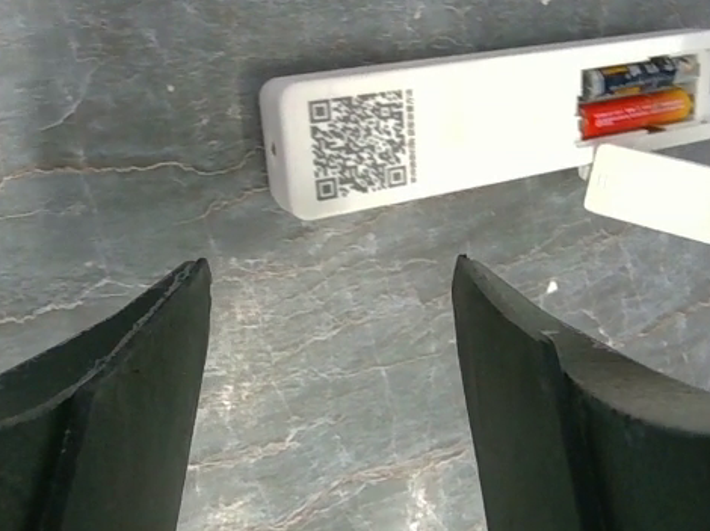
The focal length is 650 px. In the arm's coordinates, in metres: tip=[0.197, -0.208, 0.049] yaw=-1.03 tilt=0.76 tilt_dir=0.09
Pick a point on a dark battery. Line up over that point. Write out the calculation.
Dark battery: pixel (644, 76)
Going straight down, the gripper lands at: (278, 239)
Offset right in the image ≈ 0.110 m
Offset up in the image ≈ 0.045 m
Image right, in the arm's axes = (cos(yaw), sin(yaw)) = (cos(-1.03), sin(-1.03)) = (0.515, -0.857)
Image up, in the arm's axes = (-sin(yaw), cos(yaw)) = (0.857, 0.515)
Move = offset right × image right + offset up × image up = 0.110 × (0.515, -0.857) + 0.045 × (0.857, 0.515) = (0.095, -0.071) m
New position = tip + move = (0.197, -0.208) + (0.095, -0.071) = (0.292, -0.279) m
Distance to move = √(0.095² + (-0.071)²) = 0.119 m
Already lined up (within 0.02 m)? 0.119 ≥ 0.02, so no
